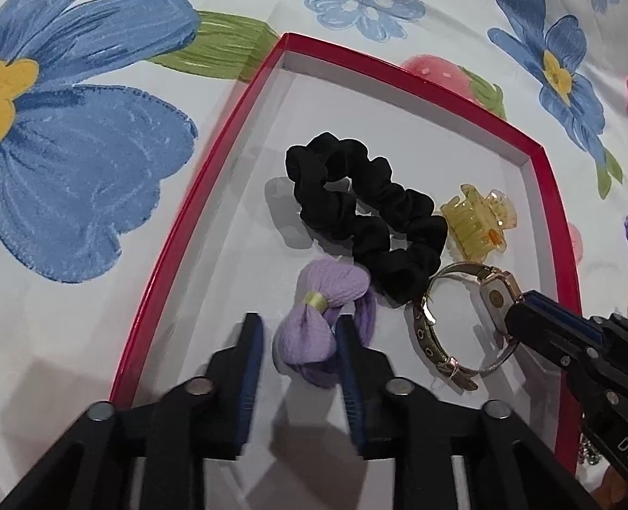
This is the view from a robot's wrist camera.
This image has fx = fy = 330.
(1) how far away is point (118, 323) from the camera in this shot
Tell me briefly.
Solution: The camera sees point (118, 323) at a depth of 107 millimetres.
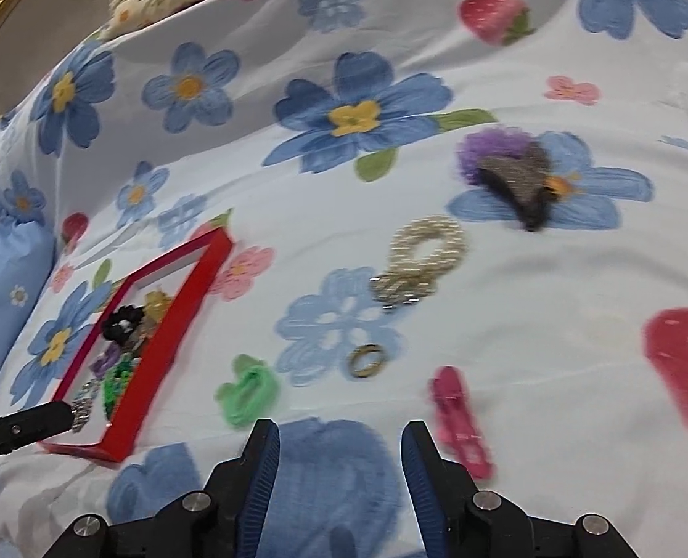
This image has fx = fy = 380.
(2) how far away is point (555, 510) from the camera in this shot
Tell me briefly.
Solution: The camera sees point (555, 510) at a depth of 114 millimetres.
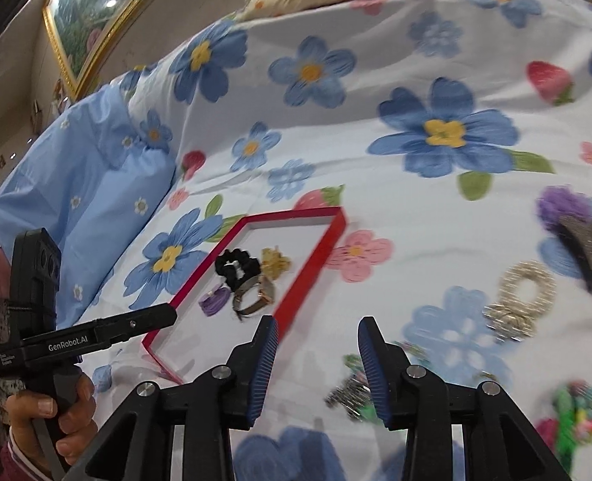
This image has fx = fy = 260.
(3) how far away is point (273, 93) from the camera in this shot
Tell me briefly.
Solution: The camera sees point (273, 93) at a depth of 513 millimetres.
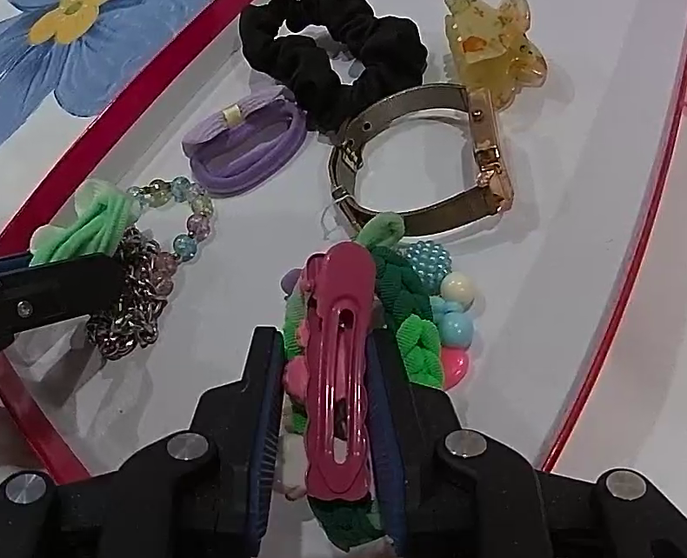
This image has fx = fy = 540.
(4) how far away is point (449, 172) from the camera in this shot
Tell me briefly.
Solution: The camera sees point (449, 172) at a depth of 166 millimetres.
